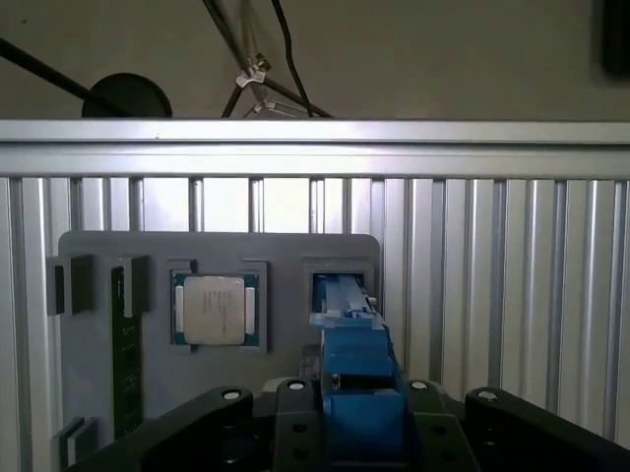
Give me the direct distance from the green memory stick located at column 124, row 359 to the fixture plate located at column 277, row 256.
A: 11.4 centimeters
B: 5.4 centimeters
C: 24.0 centimeters
A
Give me the direct distance from the surface at column 177, row 25 to the square silver chip located at column 214, row 310.
A: 102.6 centimeters
B: 32.4 centimeters
C: 182.5 centimeters
D: 57.6 centimeters
A
Give me the direct distance from the surface at column 560, row 394 to the surface at column 175, row 204.
A: 57.7 centimeters
B: 29.3 centimeters
C: 113.6 centimeters
B
Give me the direct distance from the surface at column 484, row 155 to the surface at column 30, row 319.
A: 32.5 centimeters
B: 68.8 centimeters
A
Give me the direct distance from the surface at column 421, row 333 to the surface at column 49, row 37.
A: 122.3 centimeters
B: 62.0 centimeters
C: 171.8 centimeters
D: 87.1 centimeters
A
How far away does the fixture plate located at column 277, row 256 sit from the point where this was shot?
A: 13.9 centimeters
B: 25.6 centimeters
B
Can you tell how far the green memory stick located at column 124, row 359 is from the camera?
A: 12.9 centimeters
B: 83.5 centimeters
C: 44.8 centimeters
D: 24.0 centimeters
D
Between the square silver chip located at column 214, row 310 and the surface at column 177, row 25, which is at greater depth?
A: the square silver chip located at column 214, row 310
B: the surface at column 177, row 25
B
